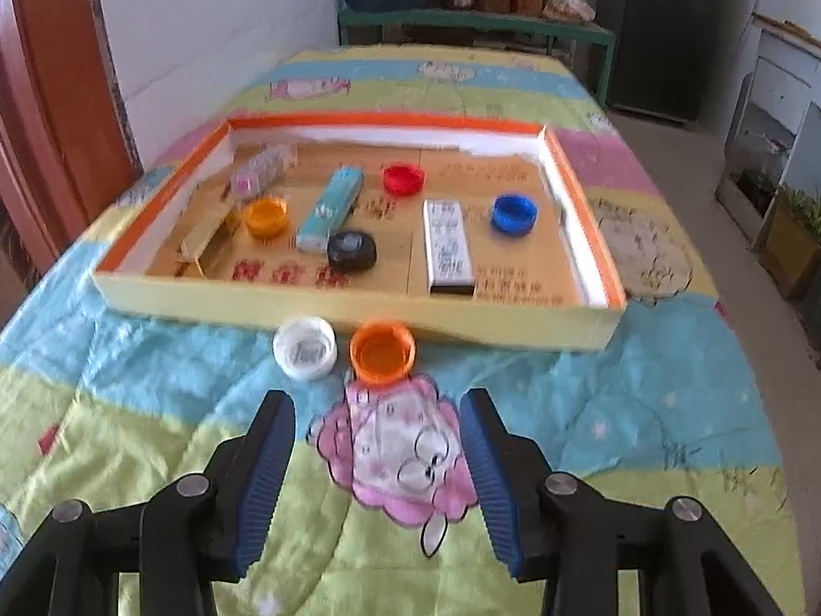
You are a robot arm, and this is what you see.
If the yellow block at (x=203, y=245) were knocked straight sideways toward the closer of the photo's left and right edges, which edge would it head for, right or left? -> left
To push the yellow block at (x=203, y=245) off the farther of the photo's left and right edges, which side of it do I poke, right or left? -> left
